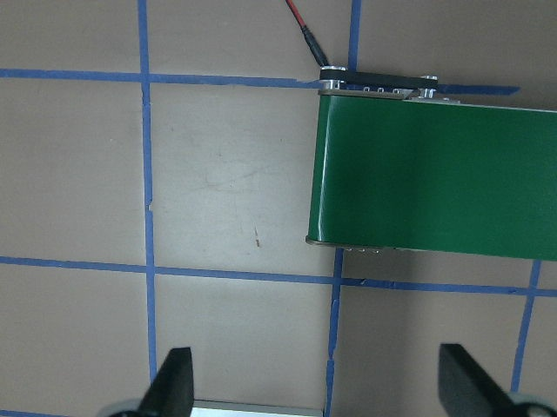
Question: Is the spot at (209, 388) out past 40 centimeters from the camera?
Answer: Yes

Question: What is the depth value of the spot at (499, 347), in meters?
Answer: About 0.517 meters

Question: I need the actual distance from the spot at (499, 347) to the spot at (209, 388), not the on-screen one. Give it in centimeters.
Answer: About 38.8 centimeters

